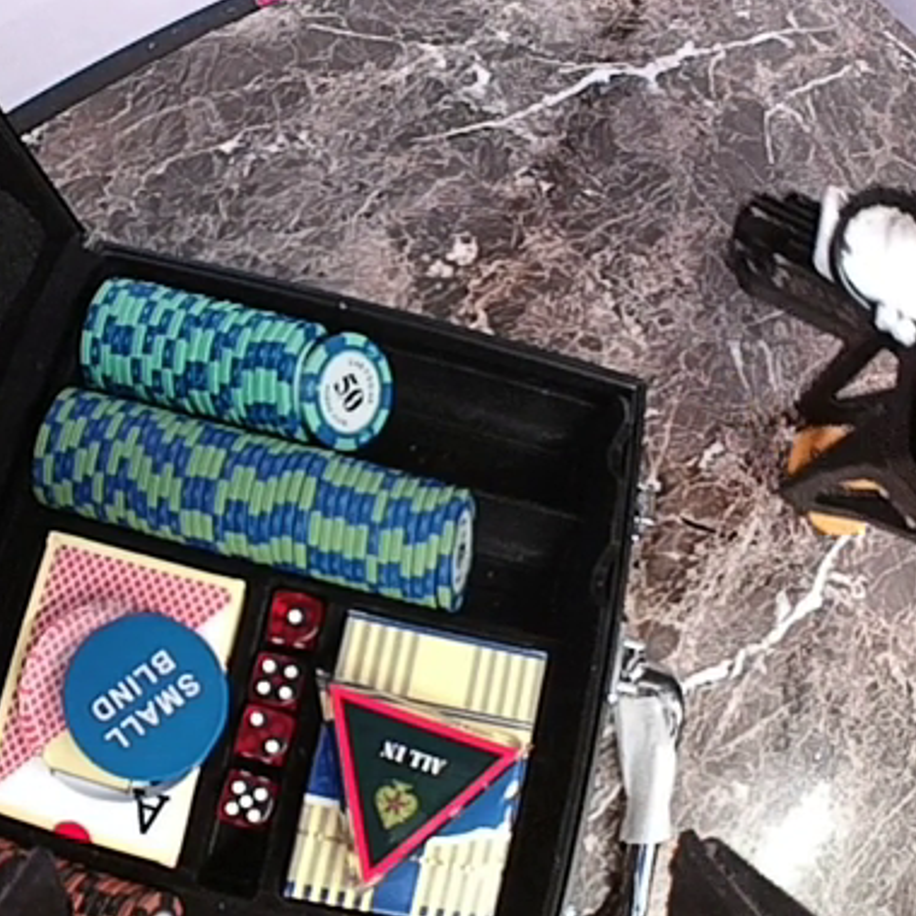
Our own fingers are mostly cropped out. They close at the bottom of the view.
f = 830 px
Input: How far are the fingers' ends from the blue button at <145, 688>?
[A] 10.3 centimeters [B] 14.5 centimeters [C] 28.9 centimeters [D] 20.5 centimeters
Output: [B] 14.5 centimeters
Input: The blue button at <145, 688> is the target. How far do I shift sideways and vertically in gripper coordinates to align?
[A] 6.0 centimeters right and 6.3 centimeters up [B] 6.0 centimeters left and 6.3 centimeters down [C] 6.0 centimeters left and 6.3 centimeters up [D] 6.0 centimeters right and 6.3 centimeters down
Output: [B] 6.0 centimeters left and 6.3 centimeters down
